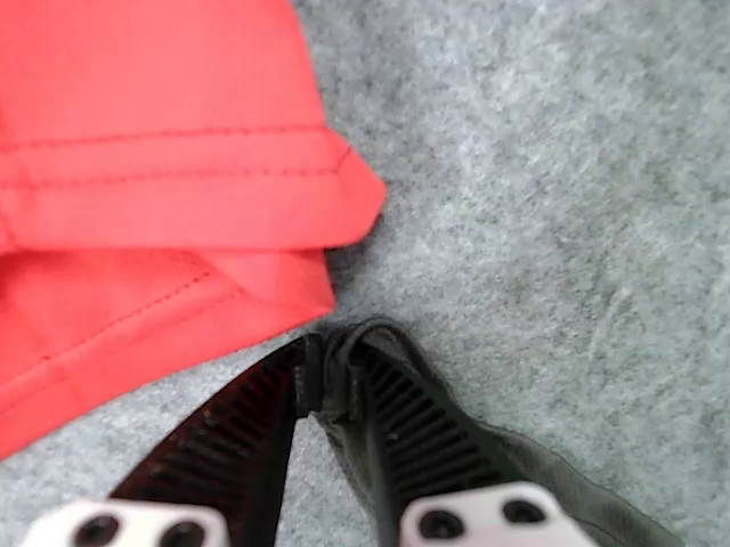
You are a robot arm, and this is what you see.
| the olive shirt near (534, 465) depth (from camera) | 13.3 cm |
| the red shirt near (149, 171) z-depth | 7.7 cm |
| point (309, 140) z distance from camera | 7.6 cm |
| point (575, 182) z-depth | 11.5 cm |
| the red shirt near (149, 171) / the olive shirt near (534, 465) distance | 11.5 cm |
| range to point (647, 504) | 14.4 cm |
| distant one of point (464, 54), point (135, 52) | Point (464, 54) |
